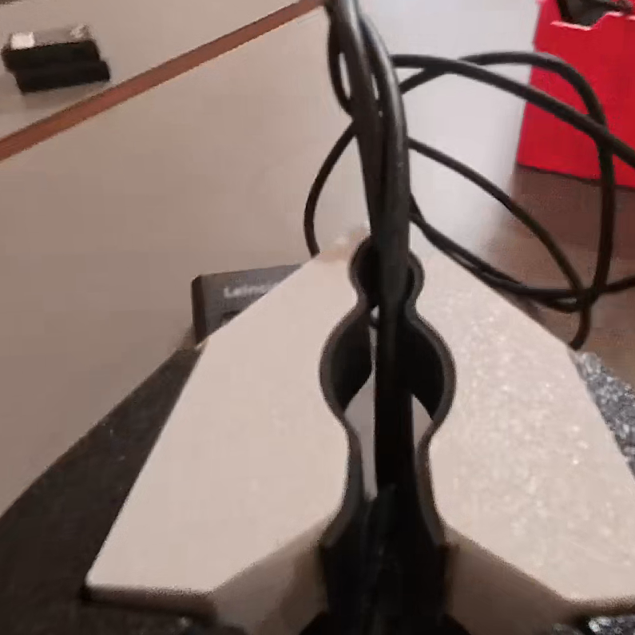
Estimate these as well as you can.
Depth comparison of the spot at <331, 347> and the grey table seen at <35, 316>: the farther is the grey table seen at <35, 316>.
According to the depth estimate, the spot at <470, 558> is 6.8 cm from the camera.
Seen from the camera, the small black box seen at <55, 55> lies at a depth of 42.6 cm.
